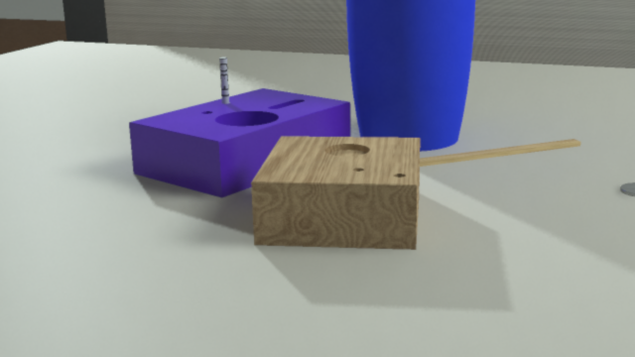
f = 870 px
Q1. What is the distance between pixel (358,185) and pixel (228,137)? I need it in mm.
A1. 121 mm.

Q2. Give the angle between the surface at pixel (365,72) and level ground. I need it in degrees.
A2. 86°.

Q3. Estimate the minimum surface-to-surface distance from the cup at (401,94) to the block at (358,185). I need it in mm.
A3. 85 mm.

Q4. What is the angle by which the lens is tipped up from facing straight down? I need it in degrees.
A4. 72°.

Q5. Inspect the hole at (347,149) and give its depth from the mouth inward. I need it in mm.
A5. 4 mm.

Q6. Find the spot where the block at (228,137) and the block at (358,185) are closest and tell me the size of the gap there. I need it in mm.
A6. 21 mm.

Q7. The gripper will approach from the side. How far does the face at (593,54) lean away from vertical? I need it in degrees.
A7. 0°.

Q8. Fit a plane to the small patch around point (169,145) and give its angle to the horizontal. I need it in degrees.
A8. 90°.

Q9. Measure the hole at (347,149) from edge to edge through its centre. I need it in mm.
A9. 26 mm.

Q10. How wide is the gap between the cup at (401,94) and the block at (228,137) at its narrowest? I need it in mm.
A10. 11 mm.

